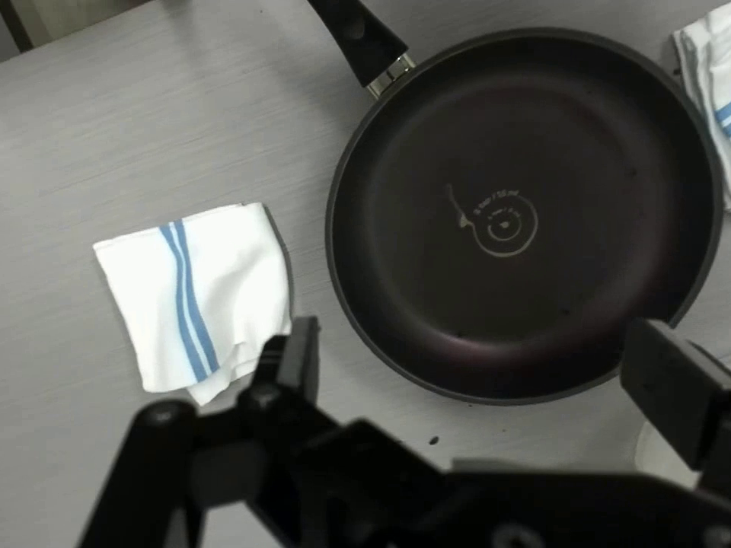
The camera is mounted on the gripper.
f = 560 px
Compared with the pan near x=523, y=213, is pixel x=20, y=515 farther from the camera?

yes

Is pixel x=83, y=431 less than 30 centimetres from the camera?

no

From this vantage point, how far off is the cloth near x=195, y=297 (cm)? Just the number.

47.6

